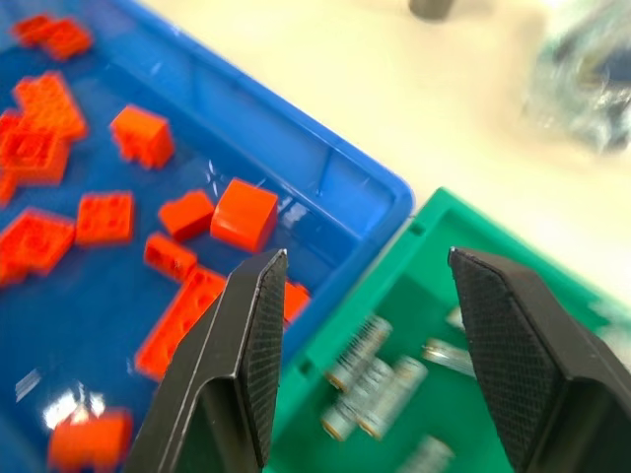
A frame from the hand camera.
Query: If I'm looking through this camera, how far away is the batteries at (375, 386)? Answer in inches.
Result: 8.1
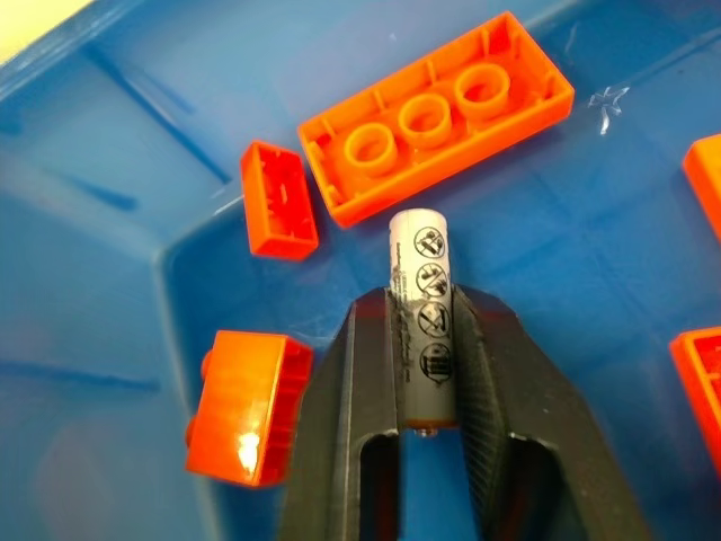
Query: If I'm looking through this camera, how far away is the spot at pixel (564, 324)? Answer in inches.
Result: 4.0
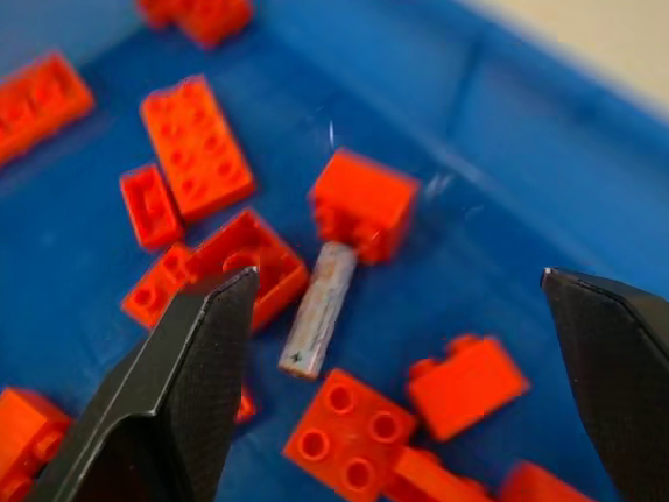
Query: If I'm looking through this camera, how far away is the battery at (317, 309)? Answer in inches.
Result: 6.2
